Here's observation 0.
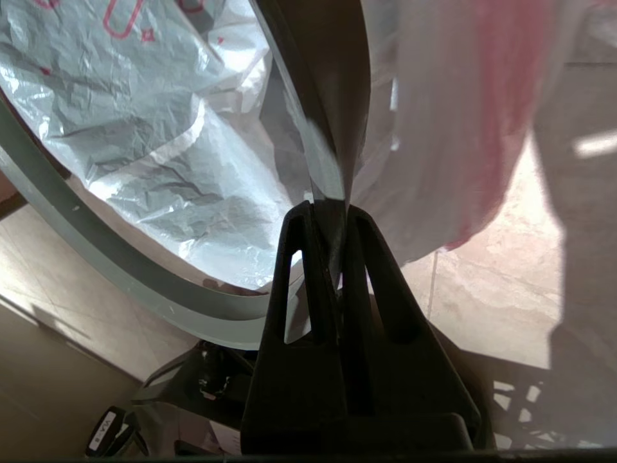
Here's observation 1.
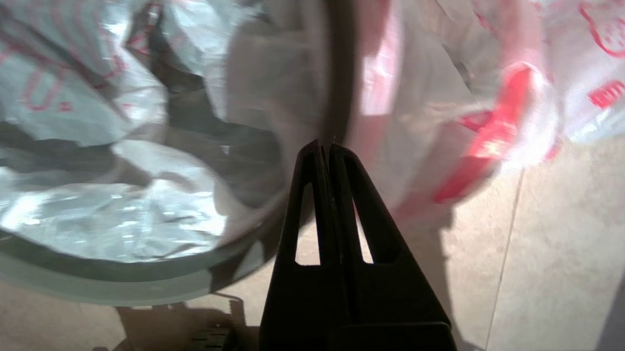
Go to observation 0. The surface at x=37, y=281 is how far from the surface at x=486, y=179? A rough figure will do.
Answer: Roughly 105 centimeters.
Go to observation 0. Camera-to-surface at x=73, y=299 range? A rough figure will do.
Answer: The camera is 99 centimeters from the surface at x=73, y=299.
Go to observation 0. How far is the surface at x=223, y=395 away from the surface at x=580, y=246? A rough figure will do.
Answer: Roughly 40 centimeters in a straight line.
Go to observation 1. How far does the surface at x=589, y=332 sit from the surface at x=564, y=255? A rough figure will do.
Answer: Looks like 17 centimeters.
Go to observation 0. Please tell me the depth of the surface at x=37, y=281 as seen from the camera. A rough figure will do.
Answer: Somewhere near 101 centimeters.
